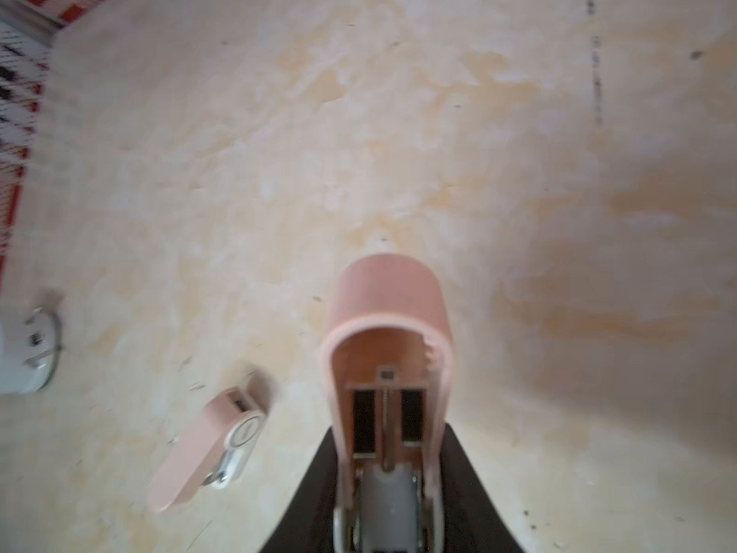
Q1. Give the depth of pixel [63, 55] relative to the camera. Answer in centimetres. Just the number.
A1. 50.2

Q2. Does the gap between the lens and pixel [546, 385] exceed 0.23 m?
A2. No.

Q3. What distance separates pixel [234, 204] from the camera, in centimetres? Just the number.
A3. 25.7

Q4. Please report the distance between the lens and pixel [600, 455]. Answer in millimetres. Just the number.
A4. 124

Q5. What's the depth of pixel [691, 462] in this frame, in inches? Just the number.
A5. 4.3

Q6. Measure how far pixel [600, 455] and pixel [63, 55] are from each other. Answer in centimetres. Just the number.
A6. 78.9

